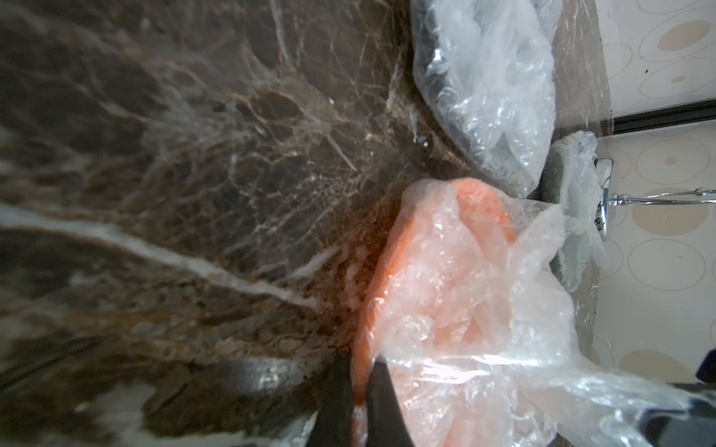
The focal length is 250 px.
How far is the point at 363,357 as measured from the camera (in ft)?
0.267

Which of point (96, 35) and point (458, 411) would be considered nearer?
point (96, 35)

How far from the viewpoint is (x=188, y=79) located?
0.209 ft

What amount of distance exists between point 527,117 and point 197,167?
155 mm

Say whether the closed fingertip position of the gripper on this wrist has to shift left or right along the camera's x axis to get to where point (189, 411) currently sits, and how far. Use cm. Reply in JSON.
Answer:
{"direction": "left", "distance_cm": 4.5}

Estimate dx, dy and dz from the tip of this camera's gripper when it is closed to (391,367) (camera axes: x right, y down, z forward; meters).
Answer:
(0.013, -0.003, -0.006)

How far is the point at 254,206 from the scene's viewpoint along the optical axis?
0.076 m

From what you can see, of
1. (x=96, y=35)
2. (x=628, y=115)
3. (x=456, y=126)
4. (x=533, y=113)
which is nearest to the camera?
(x=96, y=35)

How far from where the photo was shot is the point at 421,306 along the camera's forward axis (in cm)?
9.8

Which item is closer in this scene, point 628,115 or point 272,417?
point 272,417

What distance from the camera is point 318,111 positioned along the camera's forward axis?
88mm

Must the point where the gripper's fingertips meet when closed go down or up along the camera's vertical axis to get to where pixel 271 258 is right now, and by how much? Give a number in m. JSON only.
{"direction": "up", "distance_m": 0.040}

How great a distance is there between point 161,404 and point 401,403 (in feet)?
0.252

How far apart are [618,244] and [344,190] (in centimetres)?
80.8

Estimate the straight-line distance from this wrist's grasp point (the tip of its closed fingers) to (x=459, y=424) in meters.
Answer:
0.057

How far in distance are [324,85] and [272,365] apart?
91 mm

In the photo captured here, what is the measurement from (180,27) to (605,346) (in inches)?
33.61

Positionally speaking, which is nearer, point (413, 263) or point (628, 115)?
point (413, 263)

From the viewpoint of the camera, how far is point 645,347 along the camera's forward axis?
52.7cm

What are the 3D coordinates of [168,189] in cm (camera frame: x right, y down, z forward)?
(-4.6, -0.8, 6.2)

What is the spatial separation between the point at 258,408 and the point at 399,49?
0.141m

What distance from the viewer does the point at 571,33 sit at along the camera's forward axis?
0.311 meters

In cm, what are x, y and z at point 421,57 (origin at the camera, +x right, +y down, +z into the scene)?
(2.7, -6.3, 10.1)

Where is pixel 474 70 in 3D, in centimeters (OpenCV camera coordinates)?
(4.9, -5.9, 10.3)

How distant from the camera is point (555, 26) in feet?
0.572

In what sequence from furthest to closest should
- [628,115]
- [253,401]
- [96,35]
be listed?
1. [628,115]
2. [253,401]
3. [96,35]

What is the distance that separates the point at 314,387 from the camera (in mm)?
92
